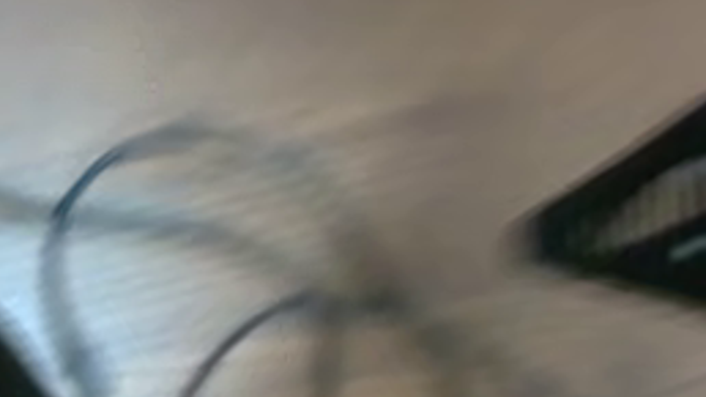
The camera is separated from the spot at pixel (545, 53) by 0.598m.
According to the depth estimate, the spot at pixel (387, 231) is 0.500m from the camera.
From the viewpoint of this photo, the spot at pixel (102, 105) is 0.436m away.
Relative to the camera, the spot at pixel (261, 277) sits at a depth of 0.453m.
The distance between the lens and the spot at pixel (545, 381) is 0.525m.
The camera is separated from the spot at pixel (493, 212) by 0.541m.
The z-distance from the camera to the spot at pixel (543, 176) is 0.568m.
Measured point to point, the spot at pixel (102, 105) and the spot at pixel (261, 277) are 0.118m apart.
